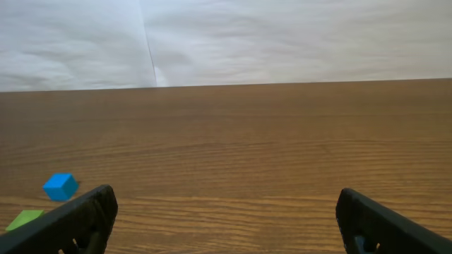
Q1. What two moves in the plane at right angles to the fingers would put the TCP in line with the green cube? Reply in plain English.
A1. 9 inches to the left and 6 inches down in the gripper's own frame.

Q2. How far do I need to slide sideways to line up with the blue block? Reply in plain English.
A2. Roughly 9 inches to the left for the blue block.

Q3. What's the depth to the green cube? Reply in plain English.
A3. Estimated at 11 inches.

